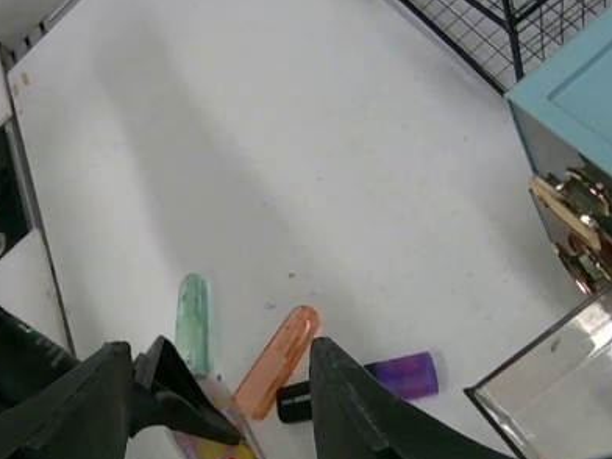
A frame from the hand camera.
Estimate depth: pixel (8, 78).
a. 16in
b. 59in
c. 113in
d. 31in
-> d.
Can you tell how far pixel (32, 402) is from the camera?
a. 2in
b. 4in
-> b.
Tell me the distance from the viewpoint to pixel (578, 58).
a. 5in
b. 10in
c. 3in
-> b.
